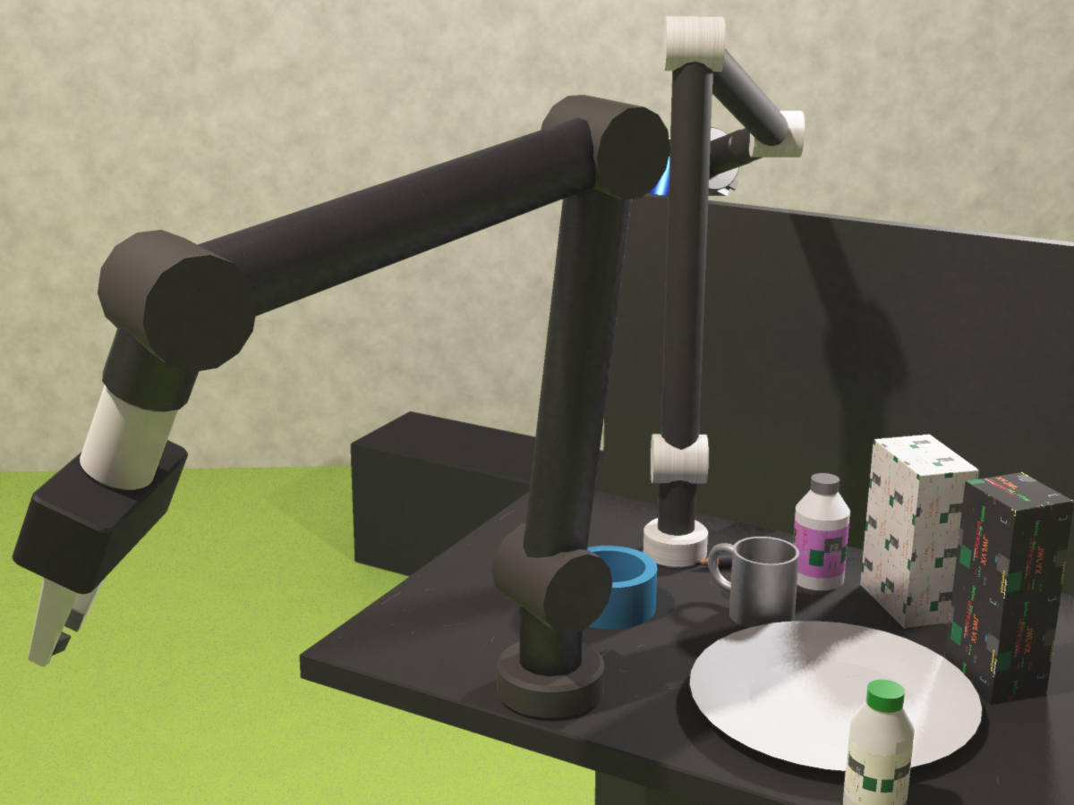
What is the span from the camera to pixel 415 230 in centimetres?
107.6

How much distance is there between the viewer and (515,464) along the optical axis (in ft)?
11.114

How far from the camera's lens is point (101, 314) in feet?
13.165

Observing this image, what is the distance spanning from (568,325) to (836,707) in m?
0.446

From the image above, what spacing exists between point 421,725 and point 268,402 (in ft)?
4.795

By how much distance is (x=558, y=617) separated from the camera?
1.320m

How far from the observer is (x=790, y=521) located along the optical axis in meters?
1.957

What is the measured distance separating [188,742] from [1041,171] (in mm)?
2723

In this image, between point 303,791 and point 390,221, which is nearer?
point 390,221

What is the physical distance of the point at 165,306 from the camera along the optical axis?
927mm

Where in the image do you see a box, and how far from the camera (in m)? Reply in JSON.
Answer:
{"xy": [1008, 585], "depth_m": 1.343}

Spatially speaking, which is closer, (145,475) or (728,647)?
(145,475)

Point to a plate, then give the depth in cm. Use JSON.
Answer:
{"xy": [822, 685], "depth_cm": 140.8}

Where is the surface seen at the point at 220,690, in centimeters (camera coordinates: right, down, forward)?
(-65.7, 60.0, 304.9)

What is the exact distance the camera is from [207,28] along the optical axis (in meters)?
3.776

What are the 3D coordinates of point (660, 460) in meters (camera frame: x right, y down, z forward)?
(0.135, 0.064, 1.615)

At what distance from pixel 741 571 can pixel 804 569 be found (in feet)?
0.408

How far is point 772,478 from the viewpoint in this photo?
1.951 metres
